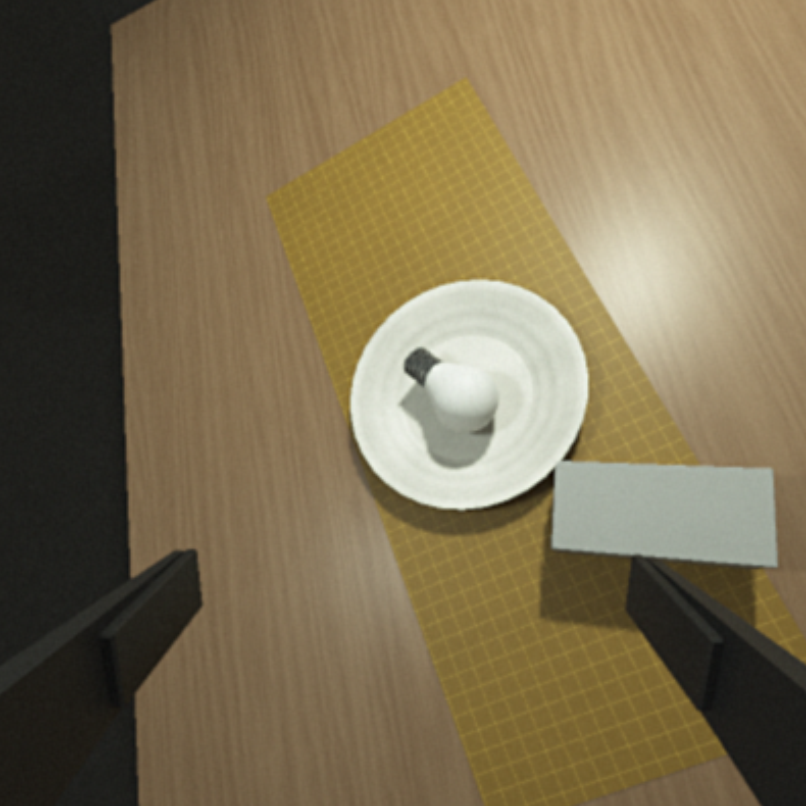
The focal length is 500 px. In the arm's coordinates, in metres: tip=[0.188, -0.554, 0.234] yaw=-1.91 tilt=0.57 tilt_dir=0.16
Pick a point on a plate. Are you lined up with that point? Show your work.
Plate: pixel (521, 372)
Spot straight below the gripper: (524, 579)
Error right in the image ≈ 0.005 m
Error up in the image ≈ 0.160 m
Image right, in the arm's axes = (cos(yaw), sin(yaw)) = (cos(-1.91), sin(-1.91)) = (-0.333, -0.943)
Image up, in the arm's axes = (-sin(yaw), cos(yaw)) = (0.943, -0.333)
Move = error right · image right + error up · image up = 0.005 · (-0.333, -0.943) + 0.160 · (0.943, -0.333) = (0.149, -0.058) m
Goal = tip + move = (0.188, -0.554) + (0.149, -0.058) = (0.337, -0.612) m
Distance to move = √(0.149² + (-0.058)²) = 0.160 m
Lined up (within 0.02 m)? 0.160 ≥ 0.02, so no
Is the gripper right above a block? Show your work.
Block: pixel (666, 513)
Spot straight below the gripper: (524, 579)
Error right in the image ≈ 0.092 m
Error up in the image ≈ 0.040 m
Image right, in the arm's axes = (cos(yaw), sin(yaw)) = (cos(-1.91), sin(-1.91)) = (-0.333, -0.943)
Image up, in the arm's axes = (-sin(yaw), cos(yaw)) = (0.943, -0.333)
Move = error right · image right + error up · image up = 0.092 · (-0.333, -0.943) + 0.040 · (0.943, -0.333) = (0.007, -0.100) m
Goal = tip + move = (0.188, -0.554) + (0.007, -0.100) = (0.195, -0.654) m
Distance to move = √(0.007² + (-0.100)²) = 0.100 m
Lined up (within 0.02 m)? 0.100 ≥ 0.02, so no
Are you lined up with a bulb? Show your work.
Bulb: pixel (454, 390)
Spot straight below the gripper: (524, 579)
Error right in the image ≈ -0.038 m
Error up in the image ≈ 0.130 m
Image right, in the arm's axes = (cos(yaw), sin(yaw)) = (cos(-1.91), sin(-1.91)) = (-0.333, -0.943)
Image up, in the arm's axes = (-sin(yaw), cos(yaw)) = (0.943, -0.333)
Move = error right · image right + error up · image up = -0.038 · (-0.333, -0.943) + 0.130 · (0.943, -0.333) = (0.135, -0.007) m
Goal = tip + move = (0.188, -0.554) + (0.135, -0.007) = (0.323, -0.561) m
Distance to move = √(0.135² + (-0.007)²) = 0.135 m
Lined up (within 0.02 m)? 0.135 ≥ 0.02, so no
